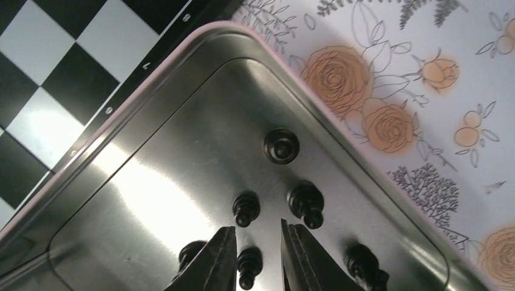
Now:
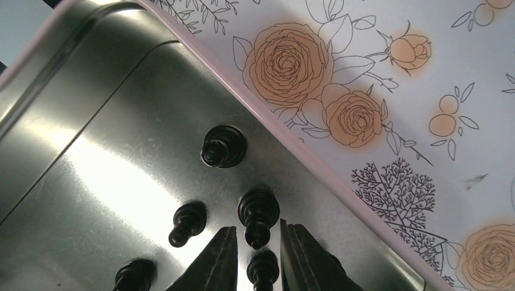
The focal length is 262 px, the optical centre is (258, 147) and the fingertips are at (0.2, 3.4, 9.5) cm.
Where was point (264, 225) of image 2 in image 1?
[318, 210]
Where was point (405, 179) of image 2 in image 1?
[432, 182]
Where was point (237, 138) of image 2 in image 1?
[293, 139]
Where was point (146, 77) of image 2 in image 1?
[217, 85]
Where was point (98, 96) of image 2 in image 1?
[167, 110]
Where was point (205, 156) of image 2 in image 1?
[277, 150]
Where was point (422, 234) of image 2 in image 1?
[446, 232]
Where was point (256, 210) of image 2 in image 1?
[307, 200]
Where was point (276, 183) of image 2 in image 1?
[321, 179]
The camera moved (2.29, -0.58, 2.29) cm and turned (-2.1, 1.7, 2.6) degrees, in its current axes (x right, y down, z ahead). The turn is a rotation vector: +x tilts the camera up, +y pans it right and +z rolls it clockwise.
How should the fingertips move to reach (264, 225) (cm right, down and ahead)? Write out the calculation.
Match in image 1: (318, 210)
Lens distortion: small
Without the rotation = (318, 210) rotated by (2.1, -1.7, -2.6) degrees = (312, 197)
Shift in x = 312 − 264 = 48 px
Pixels from centre = 312 − 258 = 54 px
Depth = (focal length × move right − pixels from centre × move ahead) ÷ shift = (262 × 2.29 − 54 × 2.29) ÷ 48 = (599.98 − 123.66) ÷ 48 = 476.32 ÷ 48 = 9.9 cm
Right of the camera = (x − centre x) × depth ÷ focal length = (264 − 258) × 9.9 ÷ 262 = 0.2 cm
Down from the camera = (y − centre y) × depth ÷ focal length = (225 − 147) × 9.9 ÷ 262 = 2.9 cm
From the fingertips = (right, down, depth) − fingertips = (0.2, 2.9, 9.9) − (0.2, 3.4, 9.5) = (0.0, -0.5, 0.4) cm
Between the fingers? maybe
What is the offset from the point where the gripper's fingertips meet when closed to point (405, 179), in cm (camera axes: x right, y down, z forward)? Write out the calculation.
Match in image 1: (432, 182)
Lens distortion: small
Without the rotation = (432, 182) rotated by (2.1, -1.7, -2.6) degrees = (422, 164)
Shift in x = 422 − 405 = 17 px
Pixels from centre = 422 − 258 = 164 px
Depth = (focal length × move right − pixels from centre × move ahead) ÷ shift = (262 × 2.29 − 164 × 2.29) ÷ 17 = (599.98 − 375.56) ÷ 17 = 224.42 ÷ 17 = 13.2 cm
Right of the camera = (x − centre x) × depth ÷ focal length = (405 − 258) × 13.2 ÷ 262 = 7.4 cm
Down from the camera = (y − centre y) × depth ÷ focal length = (179 − 147) × 13.2 ÷ 262 = 1.6 cm
From the fingertips = (right, down, depth) − fingertips = (7.4, 1.6, 13.2) − (0.2, 3.4, 9.5) = (7.2, -1.8, 3.7) cm
Between the fingers? no
